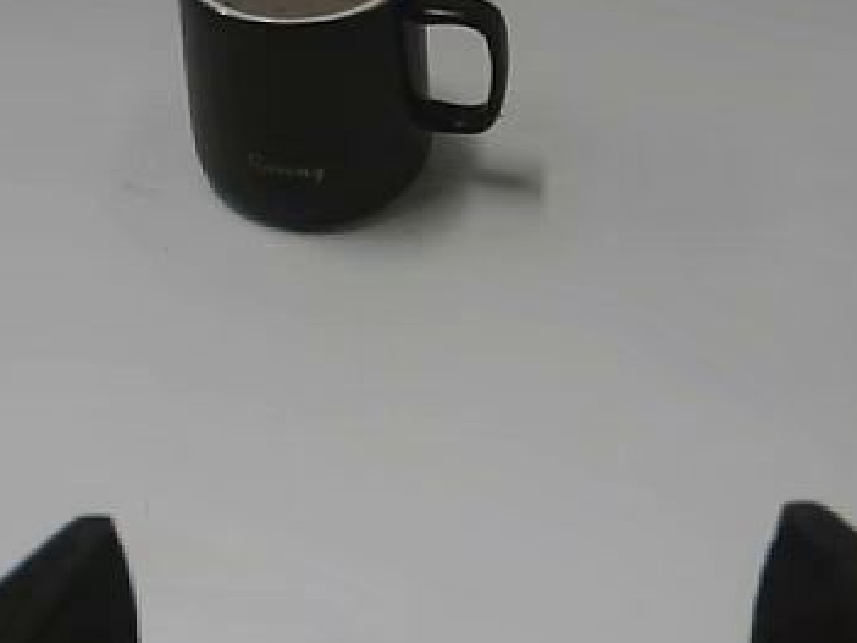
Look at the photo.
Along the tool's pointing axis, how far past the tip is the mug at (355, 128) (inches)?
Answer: That'd be 12.0 inches.
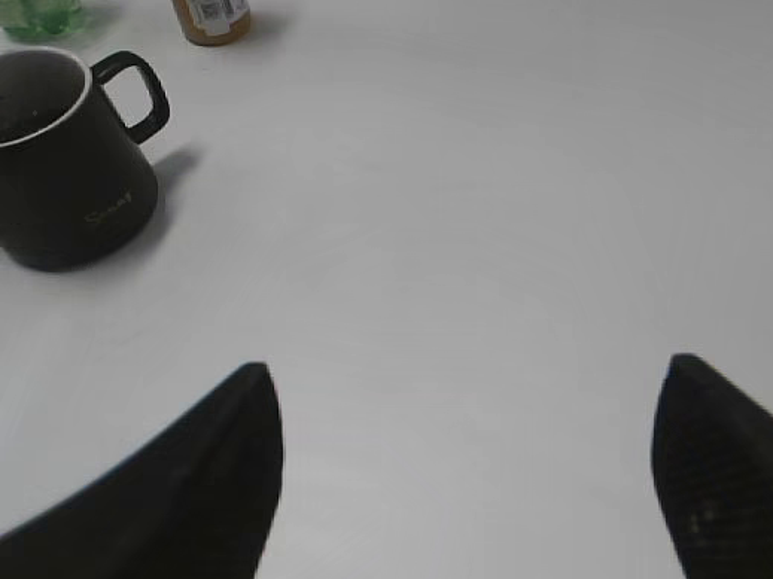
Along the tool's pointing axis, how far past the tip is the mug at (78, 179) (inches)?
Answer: That'd be 10.3 inches.
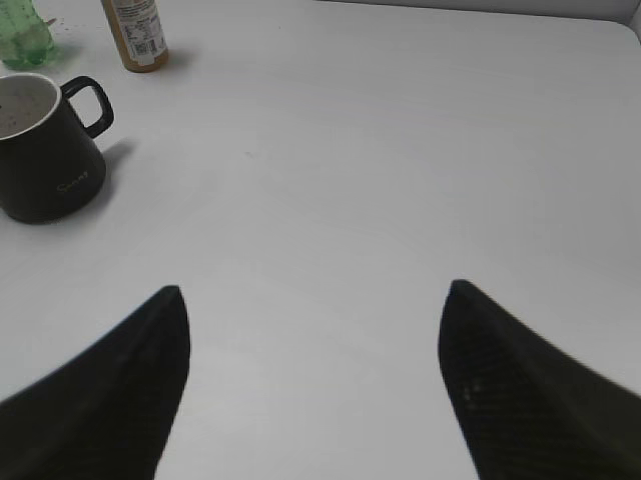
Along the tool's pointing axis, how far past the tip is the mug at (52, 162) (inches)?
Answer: That'd be 10.3 inches.
